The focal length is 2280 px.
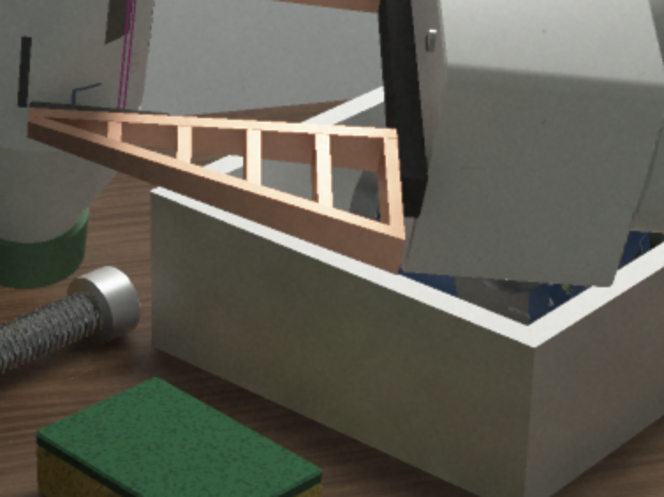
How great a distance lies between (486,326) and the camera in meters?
0.87

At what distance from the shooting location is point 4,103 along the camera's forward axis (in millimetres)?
488

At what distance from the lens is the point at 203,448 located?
87.7 cm

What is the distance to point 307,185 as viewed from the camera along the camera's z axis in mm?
1036

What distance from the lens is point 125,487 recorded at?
2.797 ft

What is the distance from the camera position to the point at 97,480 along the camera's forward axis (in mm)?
863

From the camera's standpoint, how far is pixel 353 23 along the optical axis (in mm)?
1610

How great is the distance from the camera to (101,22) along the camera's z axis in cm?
47.8

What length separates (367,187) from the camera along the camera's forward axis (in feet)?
3.33
